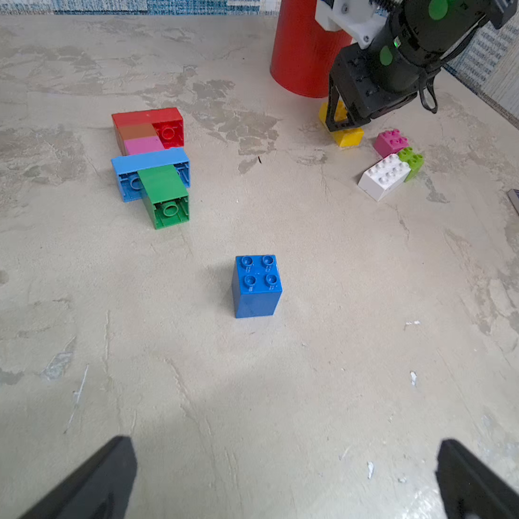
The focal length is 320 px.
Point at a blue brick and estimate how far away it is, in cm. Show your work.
Position in the image: (255, 281)
Edges: (254, 256), (259, 315)
Span in the image = √((259 - 254)² + (315 - 256)²) = 59 px
Real span ≈ 4.4 cm
Depth = focal length × real span / span in the image = 320 × 4.4 / 59 = 23.9 cm
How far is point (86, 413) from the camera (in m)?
0.198
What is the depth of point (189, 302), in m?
0.251
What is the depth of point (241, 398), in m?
0.223
